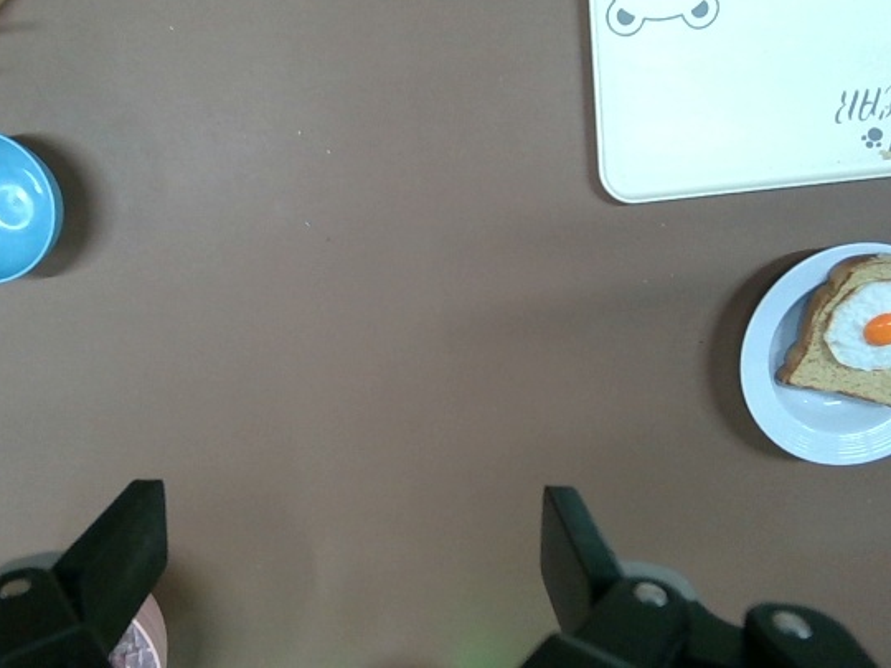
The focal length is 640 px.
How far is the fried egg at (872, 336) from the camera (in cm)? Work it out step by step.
True size ≈ 8.5 cm
Edges: (872, 282), (872, 370)
Apparent size = 370 − 282 = 88 px
Depth = focal length × true size / apparent size = 640 × 8.5 / 88 = 61.8 cm
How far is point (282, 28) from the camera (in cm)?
58.4
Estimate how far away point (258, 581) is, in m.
0.667
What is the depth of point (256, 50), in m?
0.587
